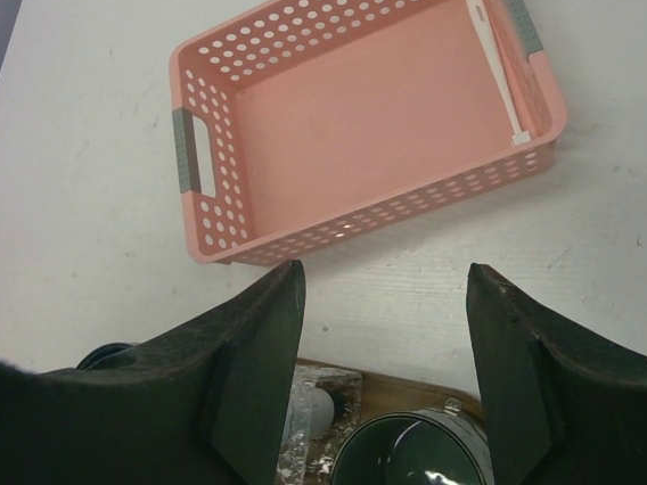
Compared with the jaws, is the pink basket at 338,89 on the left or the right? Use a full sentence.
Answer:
To reach the pink basket at 338,89, the hand has to go left.
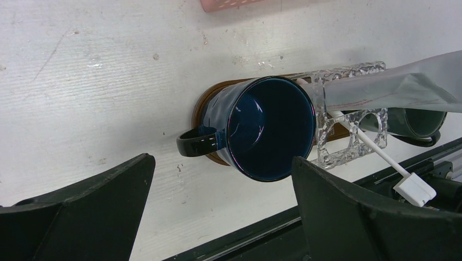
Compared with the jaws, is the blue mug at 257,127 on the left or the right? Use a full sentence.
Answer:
To reach the blue mug at 257,127, the hand has to go right.
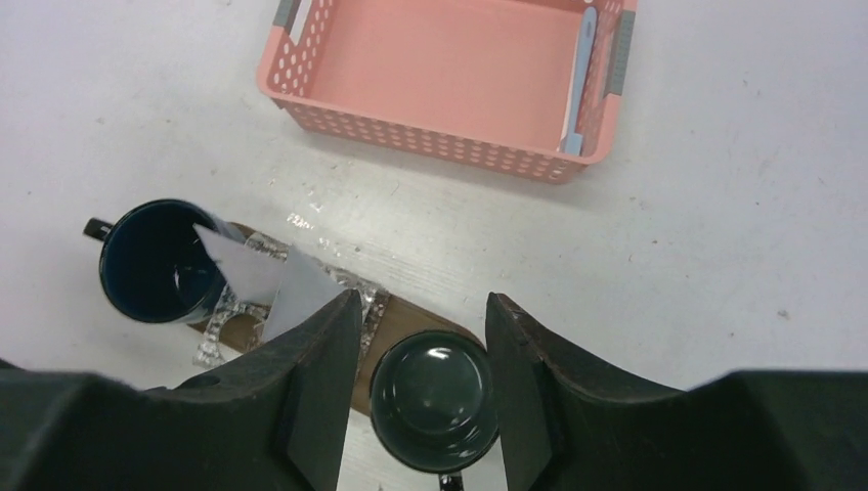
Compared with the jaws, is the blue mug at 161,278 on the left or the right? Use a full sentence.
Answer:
To reach the blue mug at 161,278, the hand has to go left.
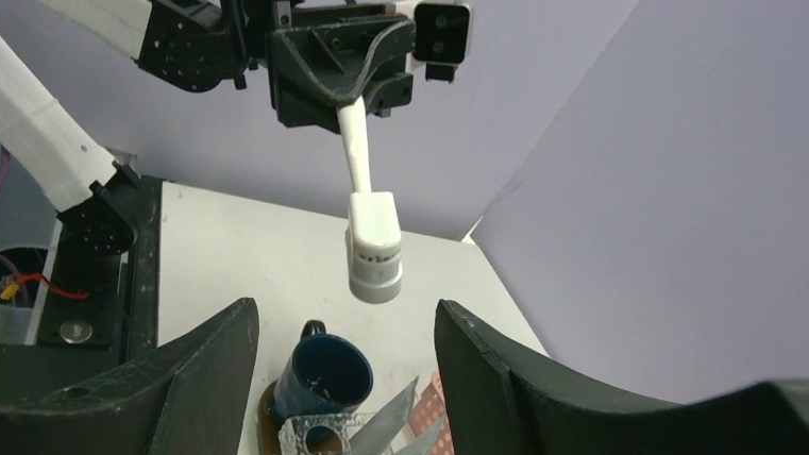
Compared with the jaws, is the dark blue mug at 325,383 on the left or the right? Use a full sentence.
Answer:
To reach the dark blue mug at 325,383, the hand has to go left.
